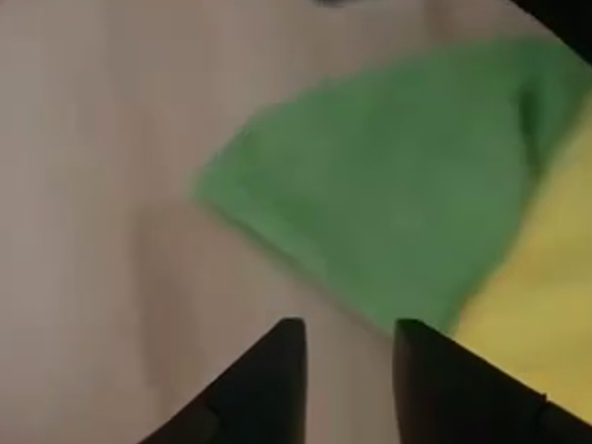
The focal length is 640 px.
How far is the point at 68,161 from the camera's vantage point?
10.80 inches

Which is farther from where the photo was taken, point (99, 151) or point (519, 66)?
point (99, 151)

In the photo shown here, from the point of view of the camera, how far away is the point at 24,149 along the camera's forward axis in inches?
10.89

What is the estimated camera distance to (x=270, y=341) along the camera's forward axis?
95 mm

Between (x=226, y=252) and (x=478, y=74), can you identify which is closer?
(x=478, y=74)

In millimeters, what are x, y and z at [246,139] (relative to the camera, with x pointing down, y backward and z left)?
(-31, -248, 19)

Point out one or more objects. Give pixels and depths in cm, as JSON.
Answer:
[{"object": "green towel", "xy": [396, 197], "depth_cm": 23.1}]

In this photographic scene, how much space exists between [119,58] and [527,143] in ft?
0.569

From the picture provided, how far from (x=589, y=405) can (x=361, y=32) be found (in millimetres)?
171

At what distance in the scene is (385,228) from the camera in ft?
0.761

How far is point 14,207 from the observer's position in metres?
0.272

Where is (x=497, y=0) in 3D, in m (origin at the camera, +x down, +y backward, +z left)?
(-0.094, -0.275, -0.086)

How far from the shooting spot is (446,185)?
8.89 inches

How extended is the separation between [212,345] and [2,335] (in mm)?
87

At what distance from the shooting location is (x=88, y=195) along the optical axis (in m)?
0.271

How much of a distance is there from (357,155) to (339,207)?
20mm

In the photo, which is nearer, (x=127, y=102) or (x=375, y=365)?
(x=375, y=365)

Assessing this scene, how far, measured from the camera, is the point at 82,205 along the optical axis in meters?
0.270
